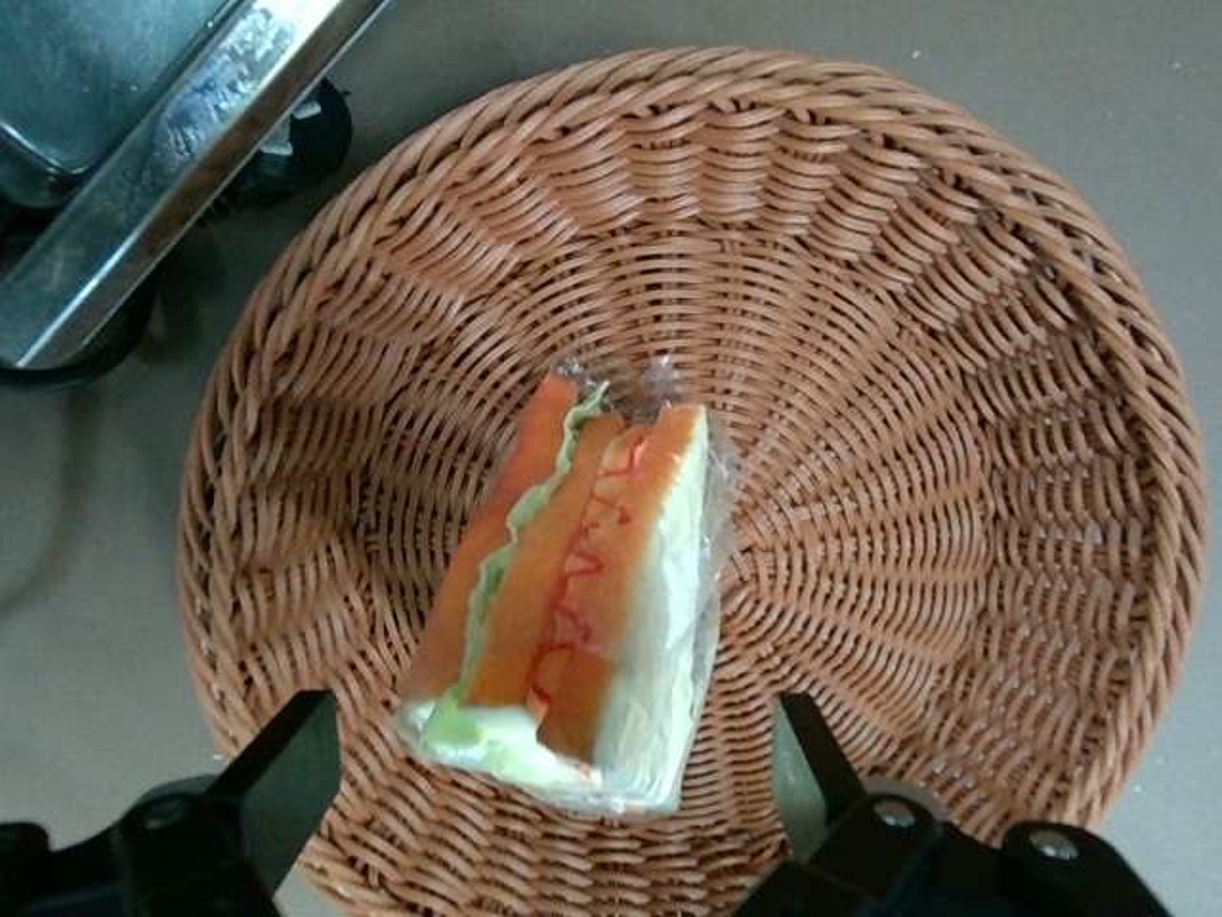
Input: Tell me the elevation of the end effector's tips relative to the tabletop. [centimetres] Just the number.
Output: 10.2
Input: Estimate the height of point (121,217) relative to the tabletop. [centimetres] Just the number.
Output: 8.0
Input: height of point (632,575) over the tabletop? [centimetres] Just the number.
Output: 10.2
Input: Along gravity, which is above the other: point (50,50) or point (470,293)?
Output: point (50,50)
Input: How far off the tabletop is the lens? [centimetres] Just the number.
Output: 25.2
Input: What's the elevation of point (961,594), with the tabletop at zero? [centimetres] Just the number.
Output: 1.6
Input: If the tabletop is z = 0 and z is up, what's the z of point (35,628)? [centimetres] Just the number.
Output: 0.0
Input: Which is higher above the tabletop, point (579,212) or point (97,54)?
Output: point (97,54)
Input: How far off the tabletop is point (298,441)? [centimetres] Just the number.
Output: 3.9
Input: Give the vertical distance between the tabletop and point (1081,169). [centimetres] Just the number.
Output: 0.0
